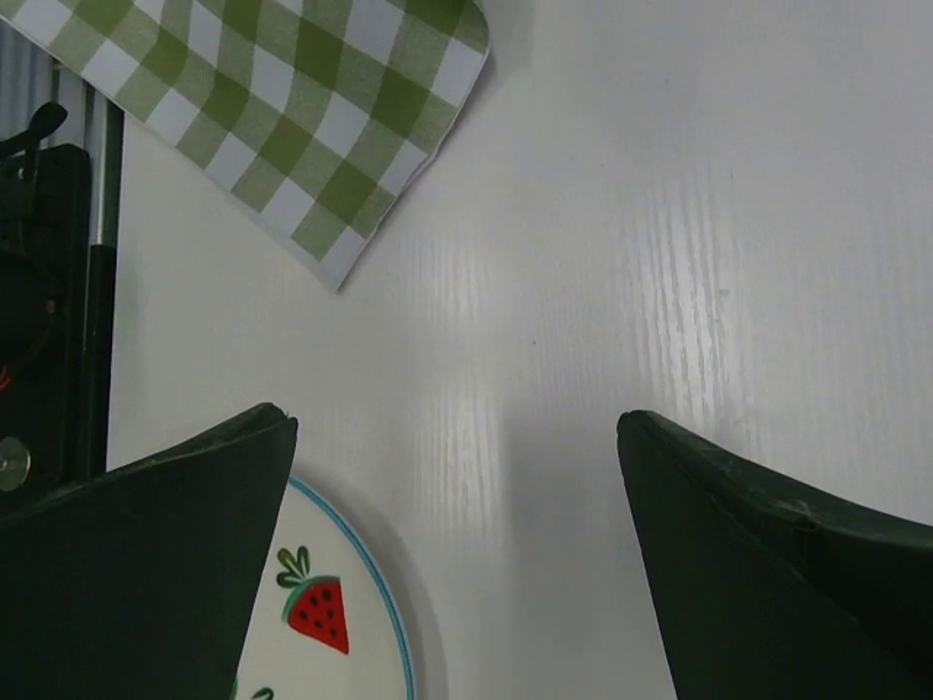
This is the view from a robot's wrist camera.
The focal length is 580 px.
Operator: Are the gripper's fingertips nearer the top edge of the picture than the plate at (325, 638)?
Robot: Yes.
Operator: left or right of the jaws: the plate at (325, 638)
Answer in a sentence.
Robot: To reach the plate, the hand has to go left.
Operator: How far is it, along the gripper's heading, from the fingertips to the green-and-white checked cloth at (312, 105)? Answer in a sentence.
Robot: The along-axis distance from the fingertips to the green-and-white checked cloth works out to 19.2 cm.
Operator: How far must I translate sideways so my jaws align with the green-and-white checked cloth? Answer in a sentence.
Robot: The side offset from the fingertips to the green-and-white checked cloth works out to 7.3 cm to the left.
